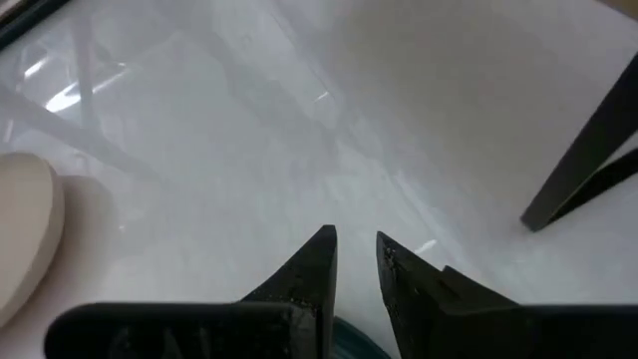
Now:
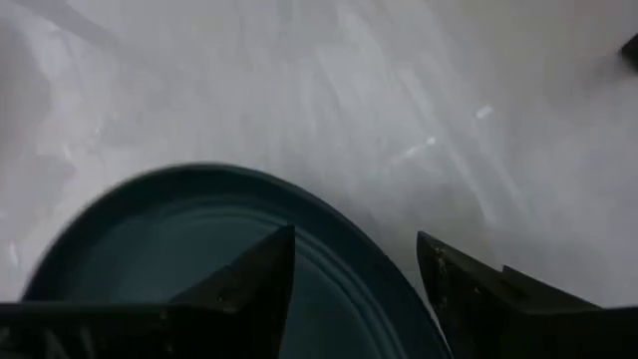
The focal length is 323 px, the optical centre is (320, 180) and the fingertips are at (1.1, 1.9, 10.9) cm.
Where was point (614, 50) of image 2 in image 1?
[517, 218]
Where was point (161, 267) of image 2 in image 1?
out of view
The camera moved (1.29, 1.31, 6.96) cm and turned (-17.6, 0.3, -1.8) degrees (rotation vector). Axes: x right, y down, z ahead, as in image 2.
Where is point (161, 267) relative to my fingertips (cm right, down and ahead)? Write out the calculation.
Same point in image 1: out of view, so can't triangulate
Estimated depth ≈ 16.0 cm
Right of the camera = (x - centre x) · depth / focal length = (161 - 320) · 16.0 / 323 = -7.9 cm
Down from the camera = (y - centre y) · depth / focal length = (267 - 180) · 16.0 / 323 = 4.3 cm
From the fingertips = (right, down, depth) - fingertips = (-7.9, 4.3, 16.0) - (1.1, 1.9, 10.9) = (-9.0, 2.4, 5.1) cm
If I closed now, would that point be between the fingertips? no
